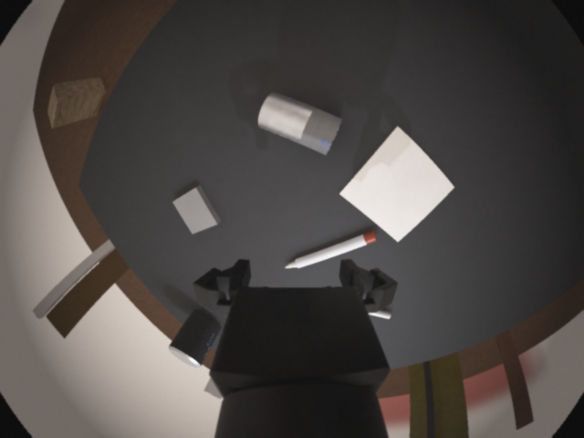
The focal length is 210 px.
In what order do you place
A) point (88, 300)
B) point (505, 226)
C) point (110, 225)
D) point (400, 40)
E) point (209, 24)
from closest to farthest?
point (400, 40) → point (209, 24) → point (505, 226) → point (110, 225) → point (88, 300)

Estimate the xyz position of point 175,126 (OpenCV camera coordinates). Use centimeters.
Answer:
(-13.5, -10.7, 20.3)

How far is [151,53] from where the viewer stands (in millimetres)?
160

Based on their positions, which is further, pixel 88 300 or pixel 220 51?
pixel 88 300

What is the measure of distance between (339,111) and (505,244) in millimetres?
264

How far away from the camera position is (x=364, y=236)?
0.679 feet

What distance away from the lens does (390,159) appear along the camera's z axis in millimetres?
170

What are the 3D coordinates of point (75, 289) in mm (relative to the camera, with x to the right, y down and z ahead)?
(-1643, 536, 923)

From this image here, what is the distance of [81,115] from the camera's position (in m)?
1.069

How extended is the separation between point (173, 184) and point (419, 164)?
0.925 ft

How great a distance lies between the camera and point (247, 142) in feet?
0.644

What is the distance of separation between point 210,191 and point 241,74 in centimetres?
13.5

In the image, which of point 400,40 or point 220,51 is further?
point 220,51

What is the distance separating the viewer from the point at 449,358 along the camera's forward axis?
3.580 feet

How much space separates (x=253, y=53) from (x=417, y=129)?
0.164 meters

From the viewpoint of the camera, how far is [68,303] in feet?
2.731

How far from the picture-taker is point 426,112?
0.142 meters
